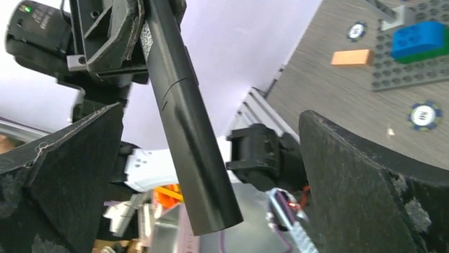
will need to grip the blue brick near [419, 39], how wide is it 3.7 centimetres
What depth would a depth sensor at the camera report for the blue brick near [419, 39]? 38.5 centimetres
